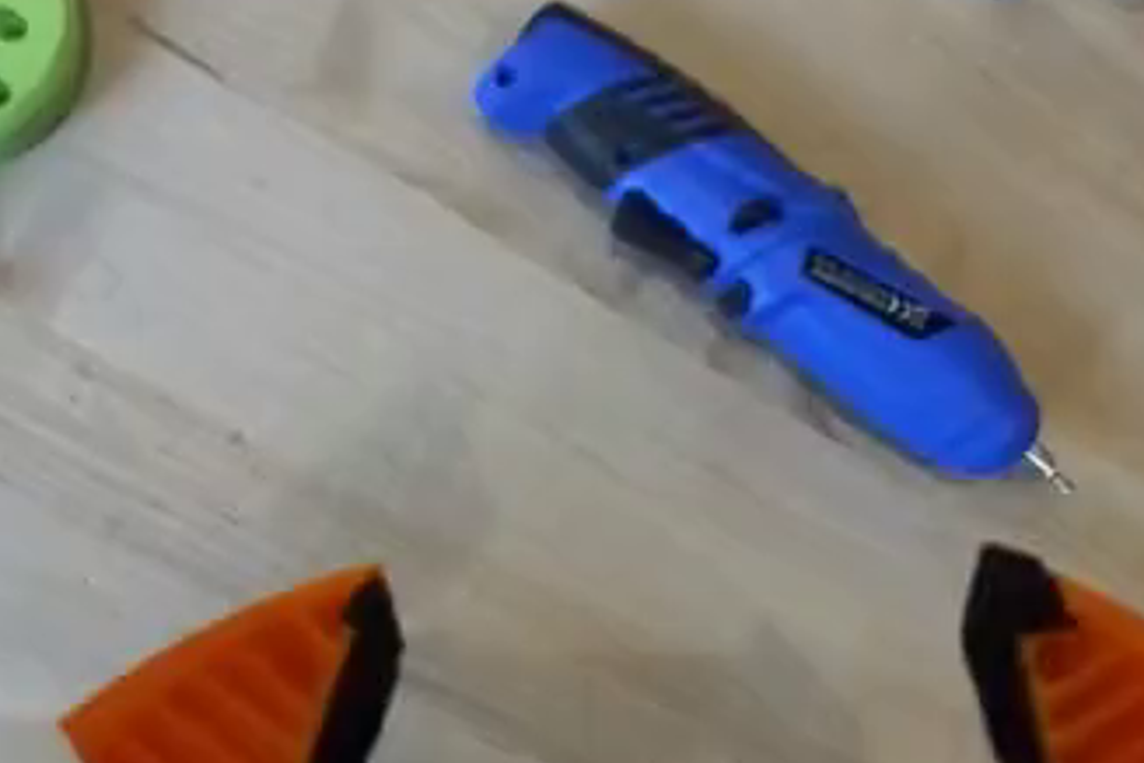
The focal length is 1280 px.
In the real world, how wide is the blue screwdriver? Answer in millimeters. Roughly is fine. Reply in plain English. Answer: The blue screwdriver: about 52 mm.
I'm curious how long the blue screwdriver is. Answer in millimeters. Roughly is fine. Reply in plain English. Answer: Maybe 234 mm.
